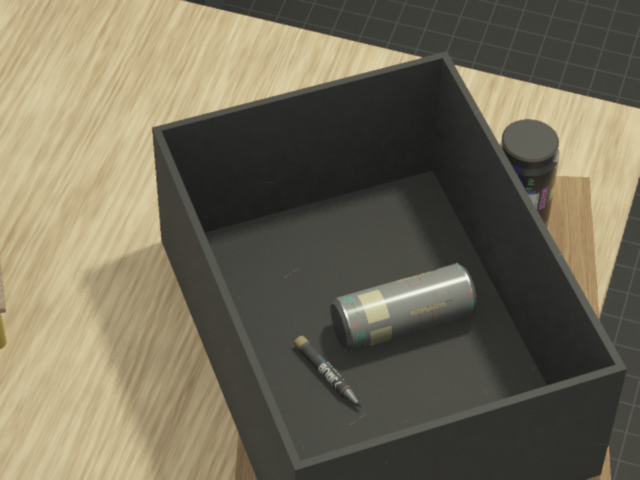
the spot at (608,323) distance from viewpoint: 9.1 feet.
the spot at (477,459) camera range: 5.4 feet.
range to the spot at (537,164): 6.0 feet.
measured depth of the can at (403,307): 5.9 feet.
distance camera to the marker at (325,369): 5.9 feet.
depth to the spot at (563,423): 5.4 feet.
